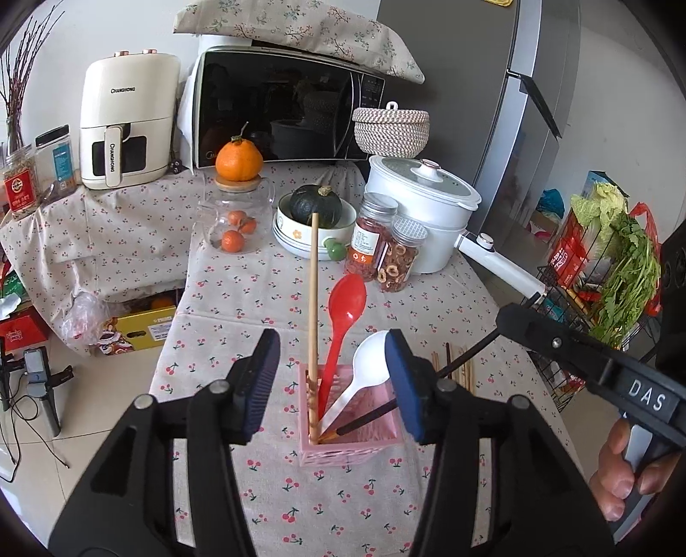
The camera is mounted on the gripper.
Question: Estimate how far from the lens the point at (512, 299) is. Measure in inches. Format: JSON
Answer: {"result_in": 38.8}

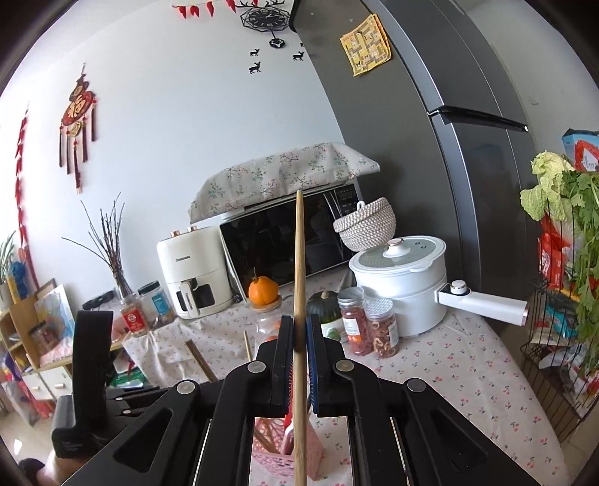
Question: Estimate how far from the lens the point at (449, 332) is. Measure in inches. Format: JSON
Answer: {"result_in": 16.4}

